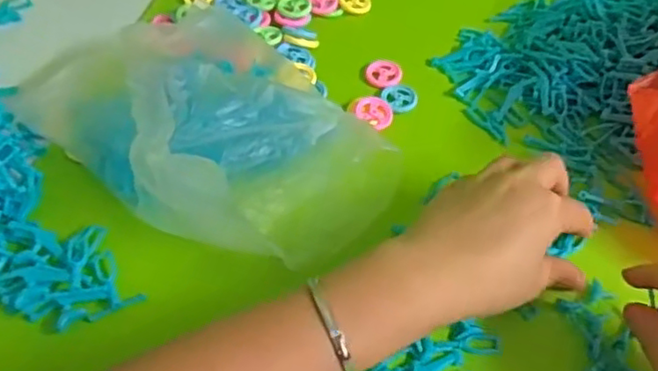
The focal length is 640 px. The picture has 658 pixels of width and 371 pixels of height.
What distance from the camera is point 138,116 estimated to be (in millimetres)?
419

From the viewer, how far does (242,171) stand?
1.367ft

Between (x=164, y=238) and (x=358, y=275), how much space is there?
0.153 meters

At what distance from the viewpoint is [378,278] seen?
0.321m

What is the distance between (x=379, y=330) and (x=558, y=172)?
0.516 feet

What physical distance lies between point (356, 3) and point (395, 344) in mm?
345

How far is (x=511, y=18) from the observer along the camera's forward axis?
55.1cm

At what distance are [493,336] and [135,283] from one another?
22.3 centimetres

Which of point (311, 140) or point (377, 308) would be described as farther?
point (311, 140)

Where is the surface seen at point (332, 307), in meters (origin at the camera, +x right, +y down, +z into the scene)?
(0.003, 0.058, 0.311)

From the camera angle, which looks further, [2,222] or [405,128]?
[405,128]

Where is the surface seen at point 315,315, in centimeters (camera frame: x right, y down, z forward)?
(-0.5, 6.0, 30.3)

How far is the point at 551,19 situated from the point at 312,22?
0.673 feet

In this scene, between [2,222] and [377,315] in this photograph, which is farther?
[2,222]

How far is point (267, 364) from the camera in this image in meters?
0.289

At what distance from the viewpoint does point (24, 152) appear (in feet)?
1.549

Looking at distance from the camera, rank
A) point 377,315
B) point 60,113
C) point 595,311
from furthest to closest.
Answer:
point 60,113
point 595,311
point 377,315

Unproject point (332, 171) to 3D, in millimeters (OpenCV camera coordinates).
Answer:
(4, -10, 427)

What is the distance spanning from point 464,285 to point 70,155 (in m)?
0.296

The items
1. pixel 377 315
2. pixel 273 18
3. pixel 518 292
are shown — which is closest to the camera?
pixel 377 315

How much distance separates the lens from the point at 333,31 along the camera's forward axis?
547 mm

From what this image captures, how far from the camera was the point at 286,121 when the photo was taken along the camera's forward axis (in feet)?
1.438

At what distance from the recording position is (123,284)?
1.354 ft
